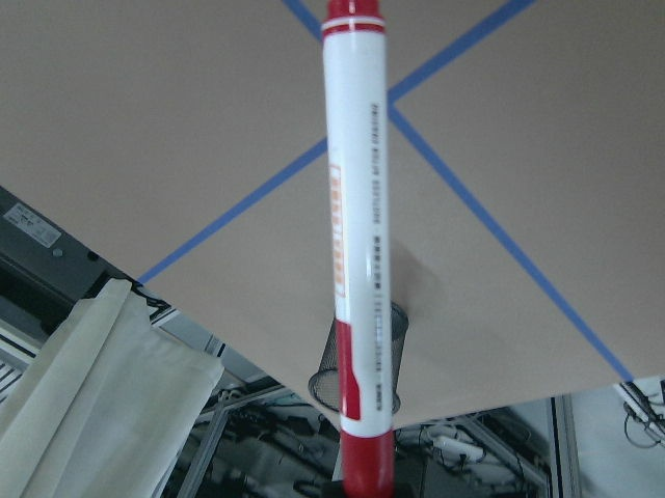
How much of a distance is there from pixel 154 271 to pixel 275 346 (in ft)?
0.579

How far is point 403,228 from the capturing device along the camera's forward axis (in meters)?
0.434

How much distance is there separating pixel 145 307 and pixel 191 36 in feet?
2.991

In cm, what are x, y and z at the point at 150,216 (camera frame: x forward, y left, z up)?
(50.9, 19.2, 3.7)

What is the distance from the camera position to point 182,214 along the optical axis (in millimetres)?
496

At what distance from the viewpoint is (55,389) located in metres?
0.917

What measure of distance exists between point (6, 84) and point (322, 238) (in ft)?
1.039

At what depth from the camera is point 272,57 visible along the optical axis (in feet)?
1.161

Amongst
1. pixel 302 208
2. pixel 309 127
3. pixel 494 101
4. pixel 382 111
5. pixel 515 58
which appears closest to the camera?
pixel 382 111

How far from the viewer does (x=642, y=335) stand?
0.452m

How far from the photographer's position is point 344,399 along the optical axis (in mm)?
128

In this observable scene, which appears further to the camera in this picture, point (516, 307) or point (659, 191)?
point (516, 307)

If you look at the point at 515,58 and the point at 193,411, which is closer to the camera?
the point at 515,58

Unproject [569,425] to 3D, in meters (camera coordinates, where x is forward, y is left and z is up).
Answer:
(1.151, -0.568, -0.419)

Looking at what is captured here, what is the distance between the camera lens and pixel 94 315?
1.019 metres

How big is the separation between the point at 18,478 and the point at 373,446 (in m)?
0.961

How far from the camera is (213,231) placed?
19.71 inches

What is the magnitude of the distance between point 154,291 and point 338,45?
546 millimetres

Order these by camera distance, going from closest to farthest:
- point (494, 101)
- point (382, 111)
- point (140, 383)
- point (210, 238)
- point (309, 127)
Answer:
point (382, 111) < point (494, 101) < point (309, 127) < point (210, 238) < point (140, 383)

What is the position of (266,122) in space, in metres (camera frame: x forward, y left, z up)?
(0.395, 0.054, 0.105)

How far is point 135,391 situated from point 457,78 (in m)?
1.043

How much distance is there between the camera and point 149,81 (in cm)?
39.4

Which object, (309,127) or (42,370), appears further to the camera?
(42,370)
